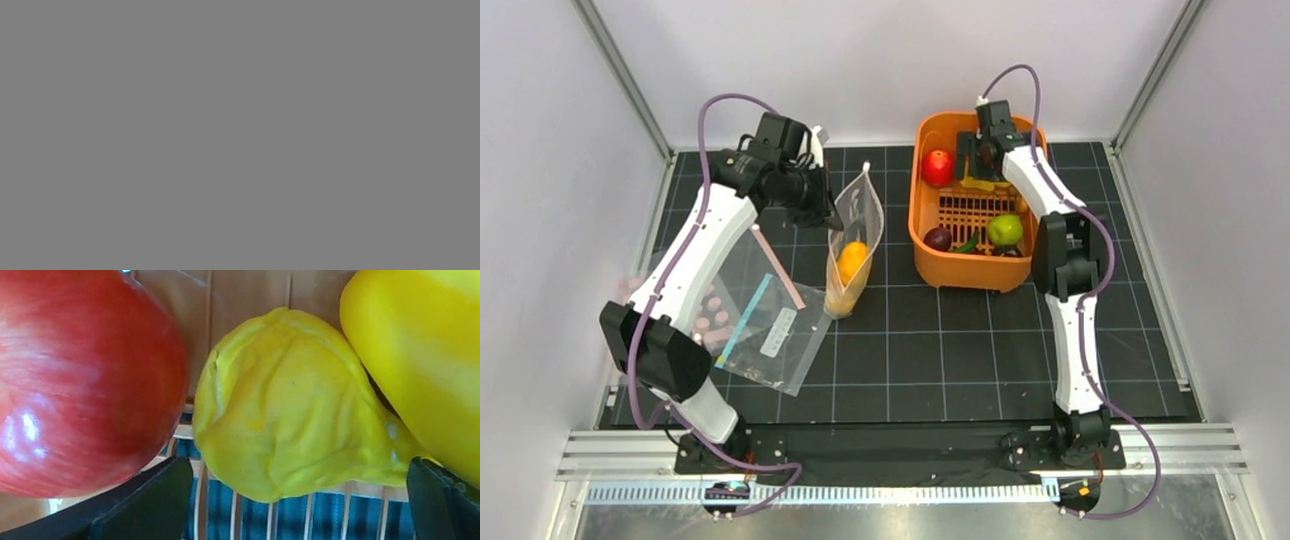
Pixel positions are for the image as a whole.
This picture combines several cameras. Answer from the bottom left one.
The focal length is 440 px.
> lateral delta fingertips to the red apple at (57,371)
Left 0.065 meters
